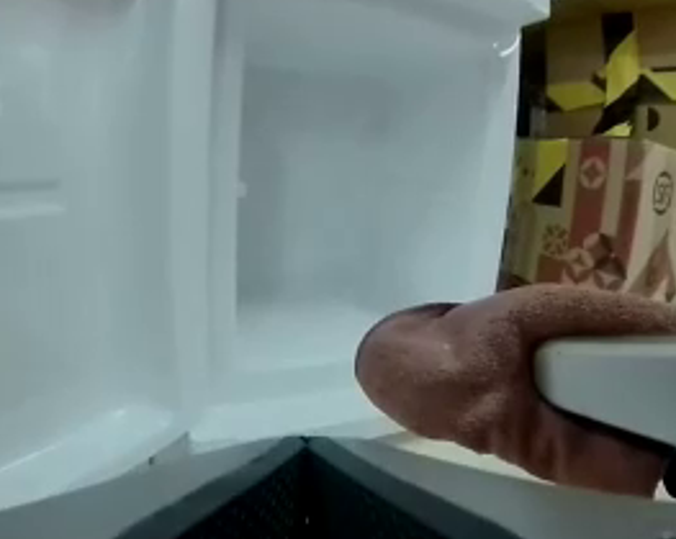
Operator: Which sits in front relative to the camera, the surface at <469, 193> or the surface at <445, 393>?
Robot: The surface at <445, 393>.
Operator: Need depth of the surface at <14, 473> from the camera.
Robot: About 17.1 cm from the camera.
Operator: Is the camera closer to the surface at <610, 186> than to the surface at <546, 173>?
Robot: yep
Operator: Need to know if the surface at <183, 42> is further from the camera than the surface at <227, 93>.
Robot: nope
